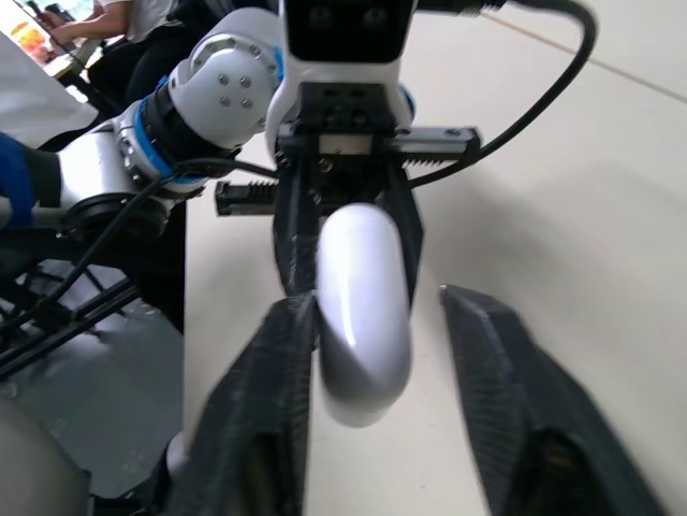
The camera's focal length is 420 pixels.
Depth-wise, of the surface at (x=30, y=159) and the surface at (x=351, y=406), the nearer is the surface at (x=351, y=406).
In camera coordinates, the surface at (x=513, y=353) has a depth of 2.7 inches.
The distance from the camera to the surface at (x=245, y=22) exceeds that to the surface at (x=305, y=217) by 3.7 inches.
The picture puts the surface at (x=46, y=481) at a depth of 10.7 inches.
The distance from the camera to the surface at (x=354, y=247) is 3.8 inches.
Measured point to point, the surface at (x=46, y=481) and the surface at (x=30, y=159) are 8.2 inches apart.
